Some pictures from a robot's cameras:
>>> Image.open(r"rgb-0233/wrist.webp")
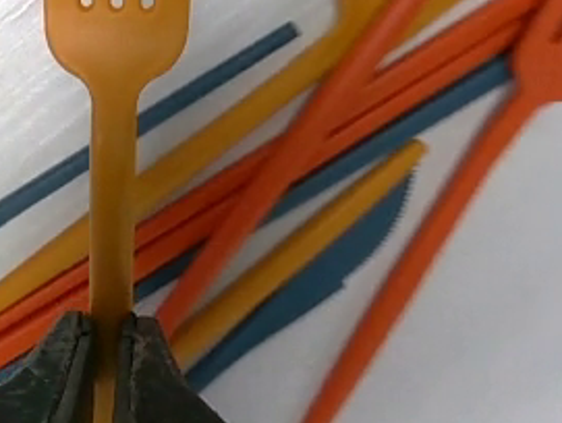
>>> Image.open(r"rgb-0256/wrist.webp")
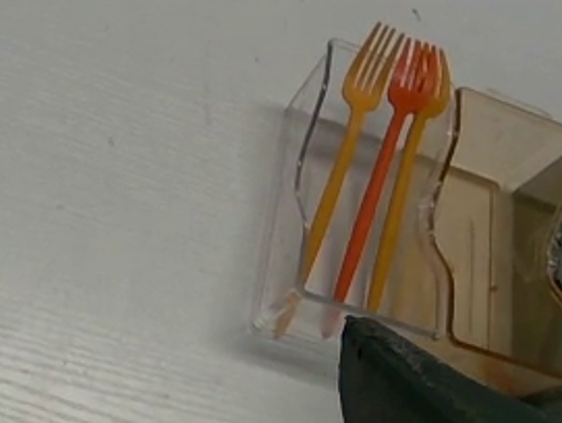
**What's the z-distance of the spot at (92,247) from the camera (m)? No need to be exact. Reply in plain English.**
That's 0.42 m.

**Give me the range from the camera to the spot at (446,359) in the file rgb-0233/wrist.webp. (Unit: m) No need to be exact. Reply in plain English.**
It's 0.24 m away.

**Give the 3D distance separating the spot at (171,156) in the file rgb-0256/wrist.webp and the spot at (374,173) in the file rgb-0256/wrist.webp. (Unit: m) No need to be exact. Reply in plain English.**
Looks like 0.11 m.

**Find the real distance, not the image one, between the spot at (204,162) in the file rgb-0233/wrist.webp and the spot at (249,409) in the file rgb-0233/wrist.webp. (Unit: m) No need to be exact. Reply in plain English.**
roughly 0.07 m

